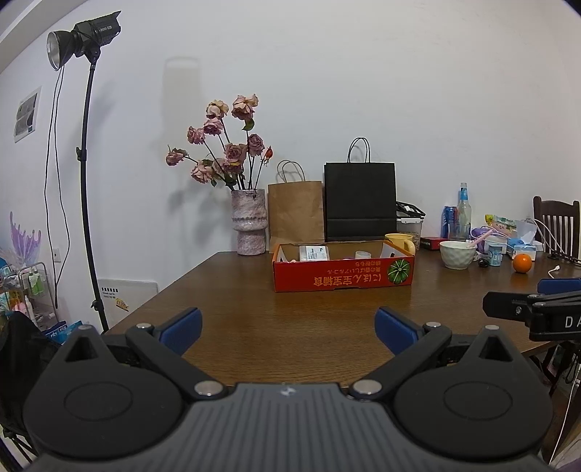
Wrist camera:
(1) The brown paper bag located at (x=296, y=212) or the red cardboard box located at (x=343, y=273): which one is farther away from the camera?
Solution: brown paper bag
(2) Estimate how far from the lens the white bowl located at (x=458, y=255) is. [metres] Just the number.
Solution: 0.666
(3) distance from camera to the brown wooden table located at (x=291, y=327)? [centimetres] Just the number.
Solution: 44.2
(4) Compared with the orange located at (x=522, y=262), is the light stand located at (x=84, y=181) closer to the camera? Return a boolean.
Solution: false
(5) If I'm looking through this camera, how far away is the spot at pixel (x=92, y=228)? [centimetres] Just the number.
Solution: 116.7
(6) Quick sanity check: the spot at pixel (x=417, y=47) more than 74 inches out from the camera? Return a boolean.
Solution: false
